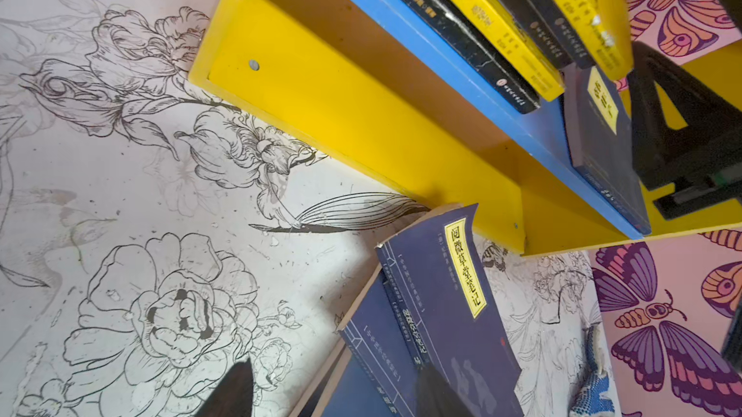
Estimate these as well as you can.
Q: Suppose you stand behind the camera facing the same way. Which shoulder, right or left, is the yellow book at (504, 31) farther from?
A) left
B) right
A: A
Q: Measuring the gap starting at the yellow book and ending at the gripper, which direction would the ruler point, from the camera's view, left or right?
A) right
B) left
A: B
